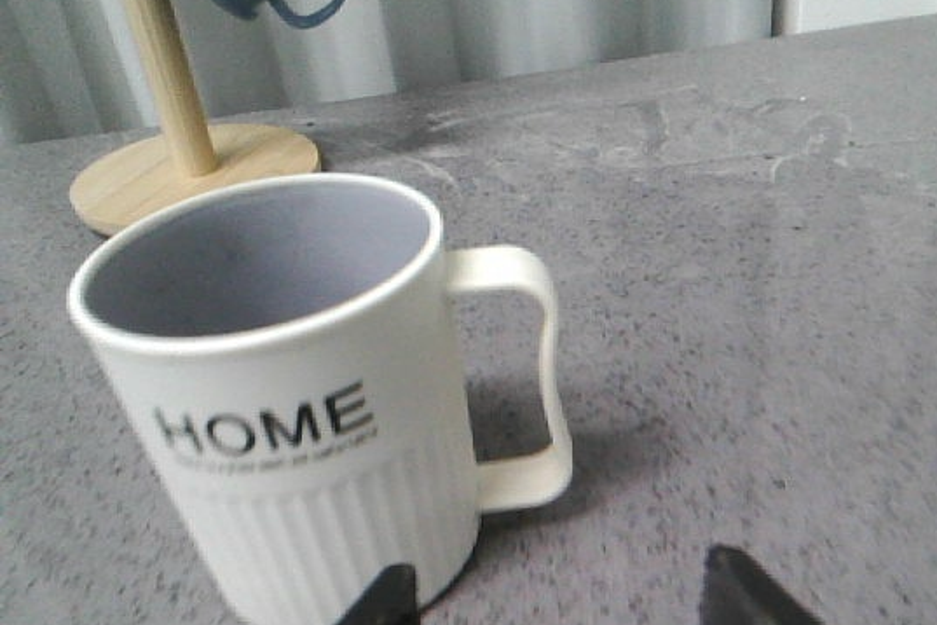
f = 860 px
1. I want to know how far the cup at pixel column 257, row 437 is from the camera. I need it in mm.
182 millimetres from the camera.
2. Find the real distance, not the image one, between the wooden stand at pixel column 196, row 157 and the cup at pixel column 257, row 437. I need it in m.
Roughly 0.318 metres in a straight line.
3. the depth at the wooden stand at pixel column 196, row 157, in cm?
Estimated at 44.7 centimetres.
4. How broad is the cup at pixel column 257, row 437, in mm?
Around 103 millimetres, I'd say.
